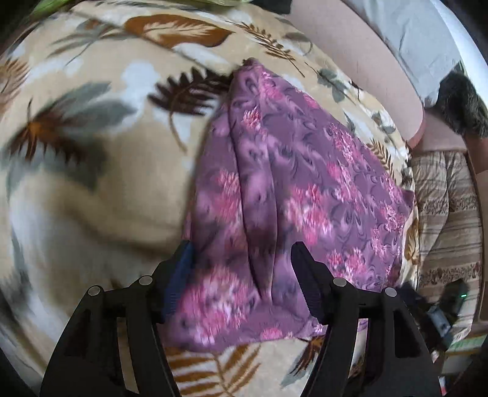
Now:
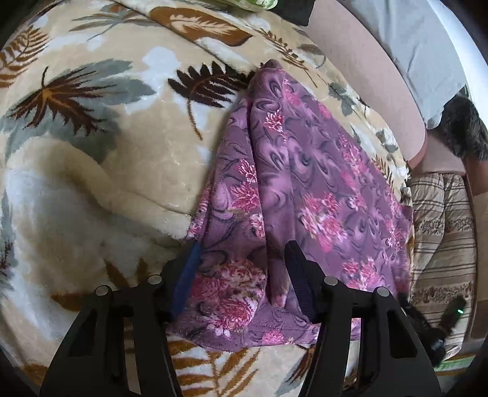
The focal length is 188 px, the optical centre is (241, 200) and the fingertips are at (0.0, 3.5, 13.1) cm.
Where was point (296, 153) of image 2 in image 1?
[276, 148]
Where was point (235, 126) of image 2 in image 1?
[217, 134]
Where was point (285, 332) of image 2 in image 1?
[283, 327]
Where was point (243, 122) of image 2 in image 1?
[225, 129]
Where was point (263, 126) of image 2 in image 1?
[240, 125]
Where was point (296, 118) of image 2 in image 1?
[277, 113]
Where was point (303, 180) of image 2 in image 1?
[285, 173]
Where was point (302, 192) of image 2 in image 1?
[285, 185]
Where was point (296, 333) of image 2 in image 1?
[294, 327]
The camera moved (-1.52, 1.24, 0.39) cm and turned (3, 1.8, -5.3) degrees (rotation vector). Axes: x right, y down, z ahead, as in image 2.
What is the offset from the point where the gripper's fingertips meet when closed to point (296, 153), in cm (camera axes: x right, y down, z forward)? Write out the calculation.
Match in image 1: (276, 148)
Lens distortion: too large to triangulate
Depth ≈ 16.4 cm
Right of the camera ≈ 5.0 cm
Down from the camera ≈ -4.3 cm
From the fingertips = (right, down, depth) − fingertips = (5.0, -4.3, 16.4) − (0.0, 3.5, 13.1) = (5.0, -7.8, 3.3) cm
Would closing now pinch that exact spot? no
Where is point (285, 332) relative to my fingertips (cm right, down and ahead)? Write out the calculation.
Match in image 1: (283, 327)
Lens distortion: too large to triangulate
Depth ≈ 12.5 cm
Right of the camera ≈ 3.6 cm
Down from the camera ≈ 11.0 cm
From the fingertips = (right, down, depth) − fingertips = (3.6, 11.0, 12.5) − (0.0, 3.5, 13.1) = (3.6, 7.5, -0.6) cm
Would closing now pinch that exact spot? no
